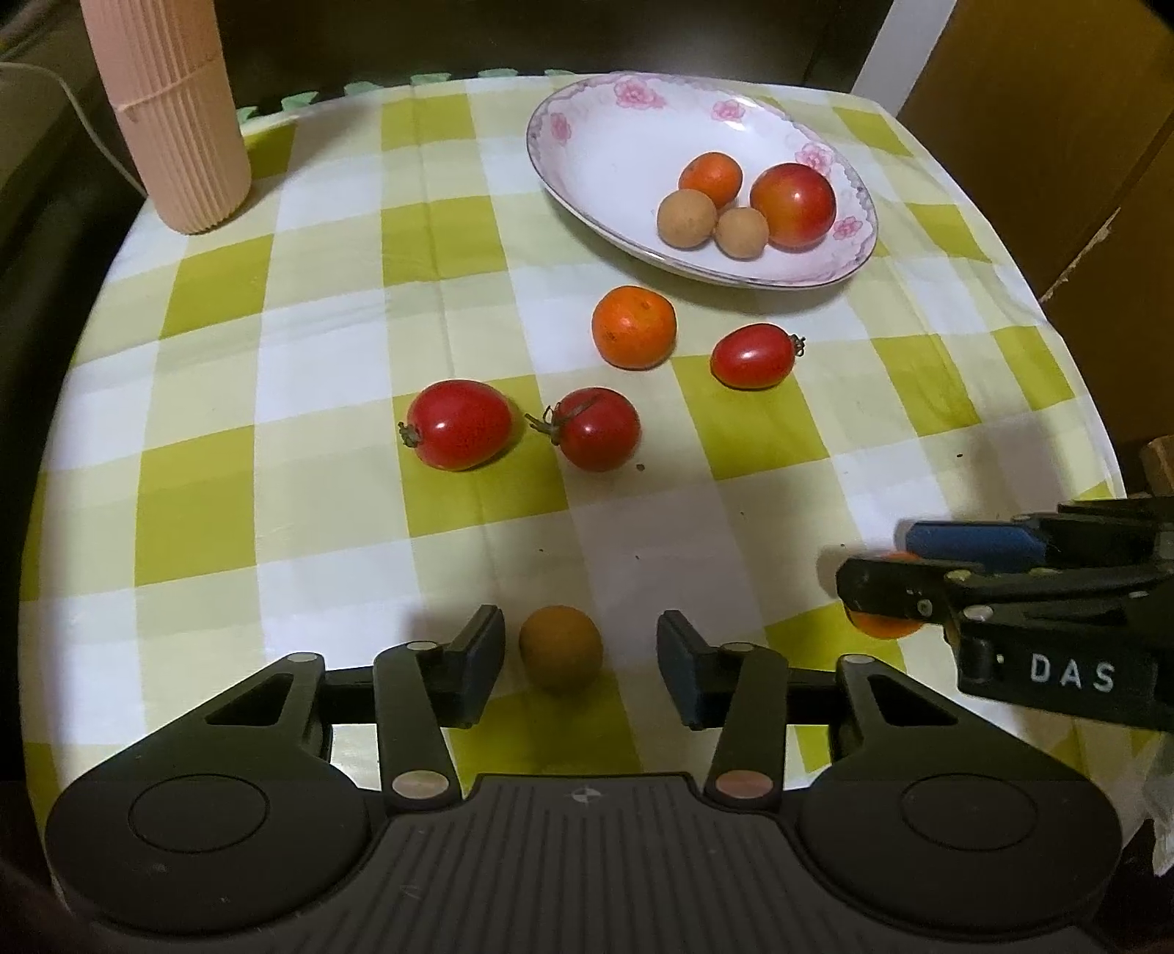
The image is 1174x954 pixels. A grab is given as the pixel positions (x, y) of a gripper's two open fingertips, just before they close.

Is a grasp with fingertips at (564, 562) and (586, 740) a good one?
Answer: Yes

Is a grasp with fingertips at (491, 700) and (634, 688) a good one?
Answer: No

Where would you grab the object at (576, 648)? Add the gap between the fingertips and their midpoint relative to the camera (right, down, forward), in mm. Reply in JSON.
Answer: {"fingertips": [[487, 739], [626, 566]], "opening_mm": 71, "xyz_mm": [-8, 48, 165]}

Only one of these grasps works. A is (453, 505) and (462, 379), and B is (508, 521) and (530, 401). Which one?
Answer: A

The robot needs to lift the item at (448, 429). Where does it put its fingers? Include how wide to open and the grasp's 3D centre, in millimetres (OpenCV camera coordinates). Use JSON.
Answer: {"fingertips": [[445, 528], [468, 360]], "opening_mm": 65, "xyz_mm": [-44, -20, 184]}

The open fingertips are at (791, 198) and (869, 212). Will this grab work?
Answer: Yes

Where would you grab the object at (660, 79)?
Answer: [[726, 188], [880, 252]]

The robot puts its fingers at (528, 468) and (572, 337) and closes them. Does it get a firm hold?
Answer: No

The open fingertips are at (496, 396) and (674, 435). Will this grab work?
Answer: No

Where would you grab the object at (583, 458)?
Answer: [[569, 497], [591, 385]]

